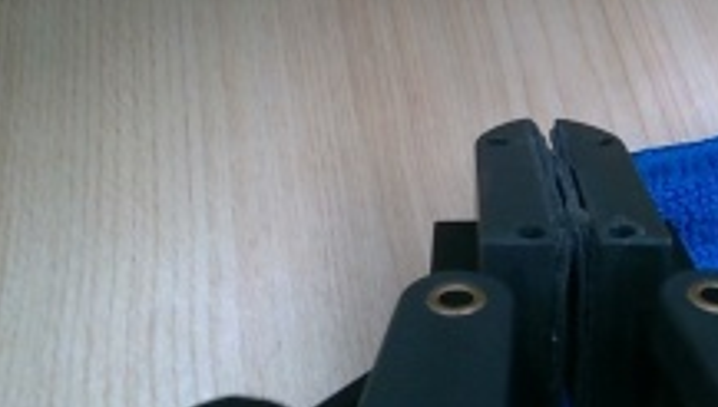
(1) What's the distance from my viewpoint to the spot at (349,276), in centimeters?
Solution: About 12.6 centimeters.
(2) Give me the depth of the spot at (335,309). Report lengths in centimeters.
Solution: Roughly 12.4 centimeters from the viewpoint.
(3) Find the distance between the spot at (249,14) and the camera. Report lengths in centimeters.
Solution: That's 15.0 centimeters.
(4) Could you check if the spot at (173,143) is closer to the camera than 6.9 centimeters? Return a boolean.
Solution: False
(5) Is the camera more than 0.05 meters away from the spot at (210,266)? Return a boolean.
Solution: True
